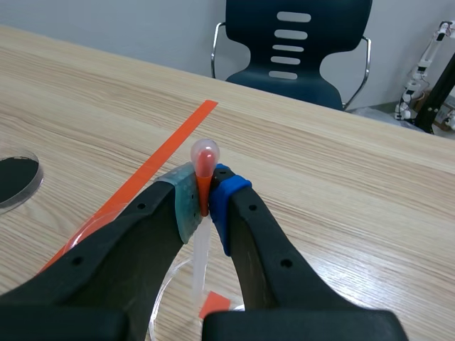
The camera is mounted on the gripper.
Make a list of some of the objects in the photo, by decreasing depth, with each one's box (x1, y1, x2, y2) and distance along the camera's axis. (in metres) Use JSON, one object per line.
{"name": "dark blue chair", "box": [211, 0, 372, 110], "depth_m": 0.966}
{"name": "clear petri dish", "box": [0, 147, 43, 214], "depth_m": 0.291}
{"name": "orange tape strip", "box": [40, 100, 218, 272], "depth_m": 0.286}
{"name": "clear petri dish", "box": [63, 203, 128, 253], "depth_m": 0.256}
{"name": "orange tape strip", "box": [199, 291, 230, 319], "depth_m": 0.214}
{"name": "clear petri dish", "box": [149, 248, 244, 341], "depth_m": 0.206}

